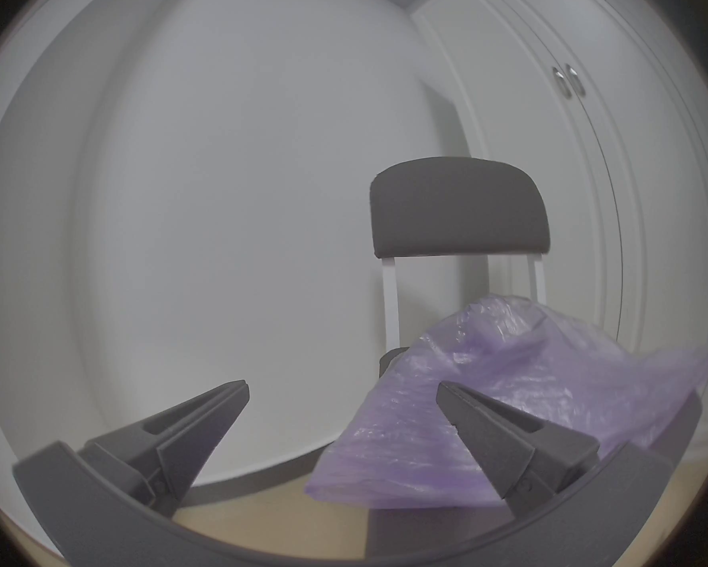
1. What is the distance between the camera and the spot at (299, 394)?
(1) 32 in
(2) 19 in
(2)
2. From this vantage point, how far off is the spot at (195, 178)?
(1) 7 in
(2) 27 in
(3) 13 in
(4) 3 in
(3)
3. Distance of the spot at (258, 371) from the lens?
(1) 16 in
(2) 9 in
(1)
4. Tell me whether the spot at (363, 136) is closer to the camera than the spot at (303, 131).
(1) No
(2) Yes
(1)
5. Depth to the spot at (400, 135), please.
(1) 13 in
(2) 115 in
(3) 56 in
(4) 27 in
(4)
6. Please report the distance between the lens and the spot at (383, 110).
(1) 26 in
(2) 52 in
(1)
